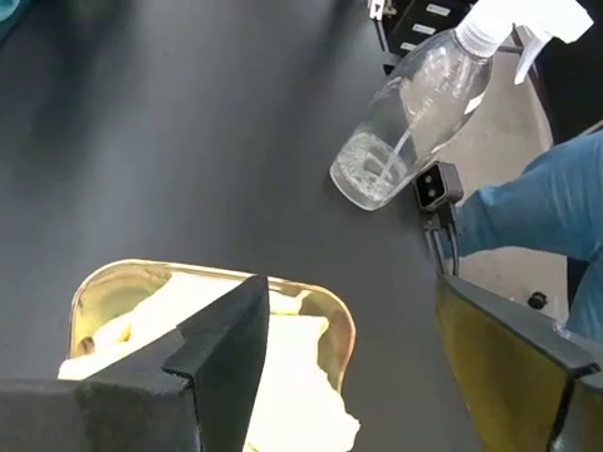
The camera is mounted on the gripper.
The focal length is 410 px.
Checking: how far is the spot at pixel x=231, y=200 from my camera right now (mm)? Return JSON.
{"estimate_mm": 400}
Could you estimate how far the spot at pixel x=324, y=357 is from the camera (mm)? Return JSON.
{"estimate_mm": 273}
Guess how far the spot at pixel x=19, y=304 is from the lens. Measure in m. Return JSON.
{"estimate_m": 0.305}
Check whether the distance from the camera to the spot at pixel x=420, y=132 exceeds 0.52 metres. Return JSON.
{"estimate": false}
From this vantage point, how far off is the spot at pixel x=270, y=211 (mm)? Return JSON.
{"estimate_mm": 409}
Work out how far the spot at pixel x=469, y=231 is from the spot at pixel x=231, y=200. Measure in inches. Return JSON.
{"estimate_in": 34.9}
